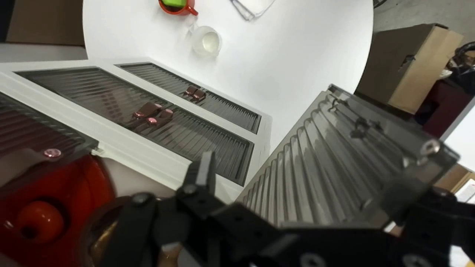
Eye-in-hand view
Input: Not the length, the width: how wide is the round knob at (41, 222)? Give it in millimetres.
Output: Somewhere near 65 millimetres.
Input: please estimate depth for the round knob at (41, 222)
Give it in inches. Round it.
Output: It's roughly 16 inches from the lens.
